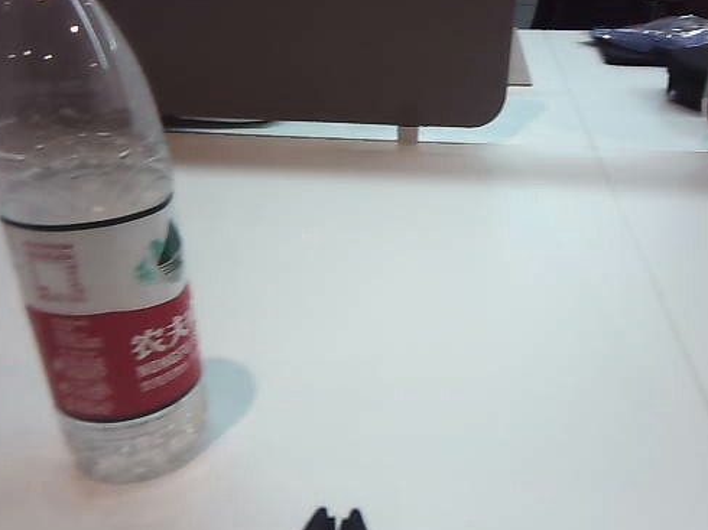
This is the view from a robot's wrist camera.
how far is it the spot at (493,224) to the spot at (564,324)
I need it in centimeters. Just the number.
15.1
Please report the distance between the lens and the spot at (564,324). I need it in centimeters. Just the number.
41.0
Along the optical axis, what's the offset from the spot at (611,496) to the spot at (292,396) in centimeters? Just the number.
6.8
